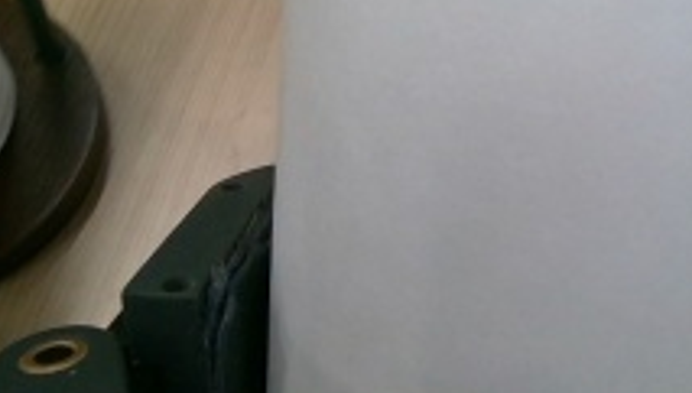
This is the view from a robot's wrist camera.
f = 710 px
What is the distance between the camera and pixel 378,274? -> Around 64 mm.
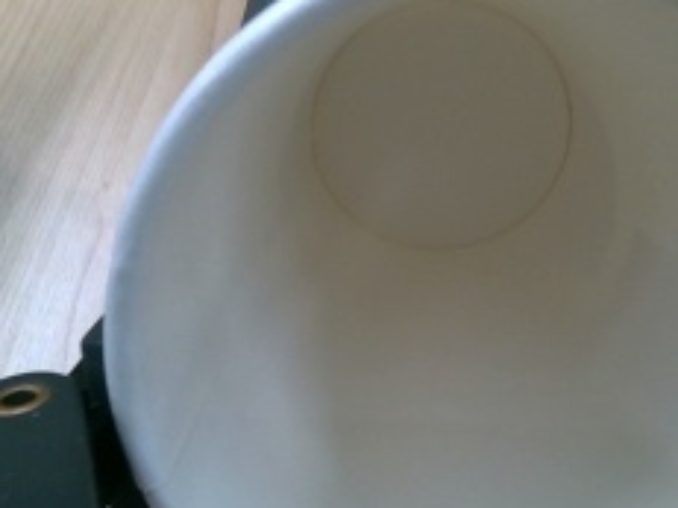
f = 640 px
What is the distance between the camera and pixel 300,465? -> Around 81 mm.
